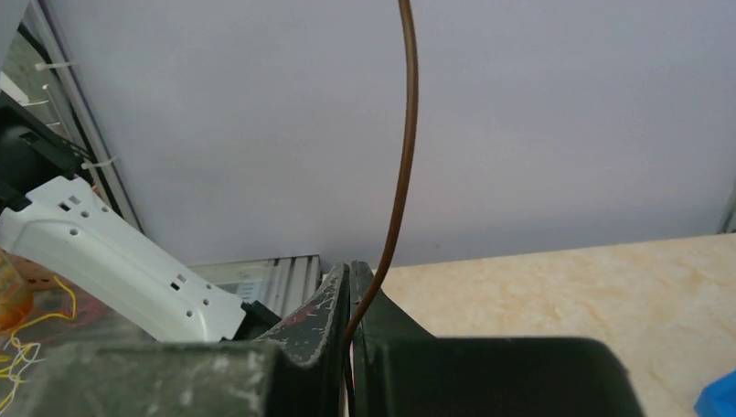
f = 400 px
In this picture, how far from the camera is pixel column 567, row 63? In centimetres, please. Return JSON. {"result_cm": 56.0}
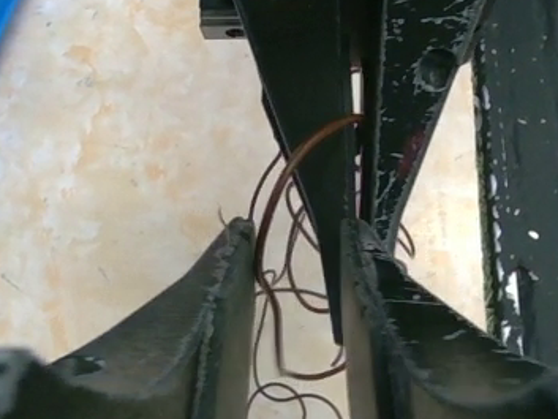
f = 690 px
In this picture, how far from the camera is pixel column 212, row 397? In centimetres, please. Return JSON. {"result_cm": 8.8}
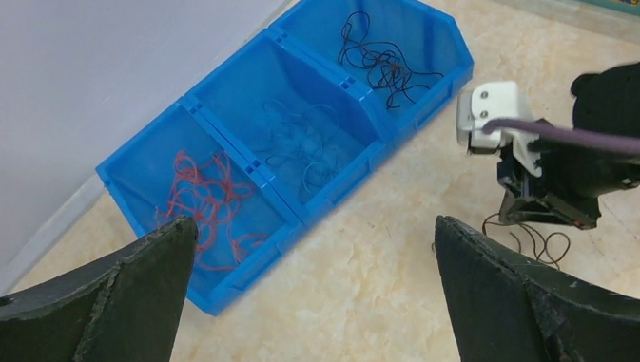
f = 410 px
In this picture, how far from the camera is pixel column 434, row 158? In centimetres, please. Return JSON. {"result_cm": 54.5}
